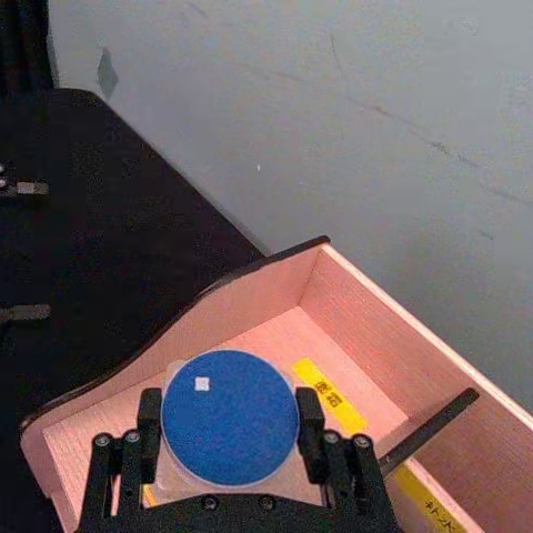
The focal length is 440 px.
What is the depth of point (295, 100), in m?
0.357
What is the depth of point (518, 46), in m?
0.222
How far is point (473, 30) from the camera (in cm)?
23.5
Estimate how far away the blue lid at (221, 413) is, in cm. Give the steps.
True size ≈ 4.6 cm
Opposite edges: (170, 382), (288, 453)
Size in the image = √((288 − 170)² + (453 − 382)²) = 138 px
Depth = focal length × true size / size in the image = 440 × 4.6 / 138 = 14.7 cm
